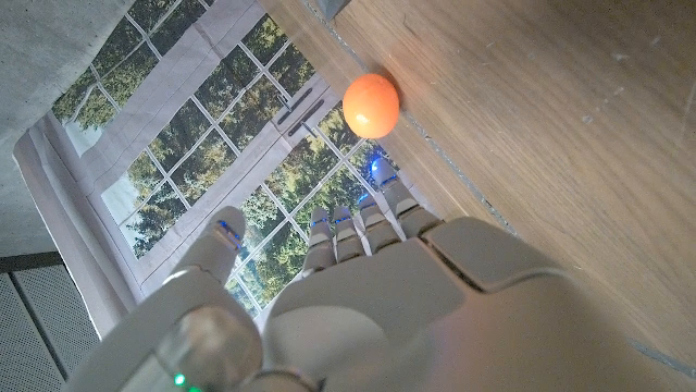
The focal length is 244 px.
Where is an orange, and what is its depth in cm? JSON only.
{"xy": [370, 105], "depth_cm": 29.7}
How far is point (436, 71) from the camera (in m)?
0.222
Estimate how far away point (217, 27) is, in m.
0.705
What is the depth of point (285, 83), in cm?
65.7
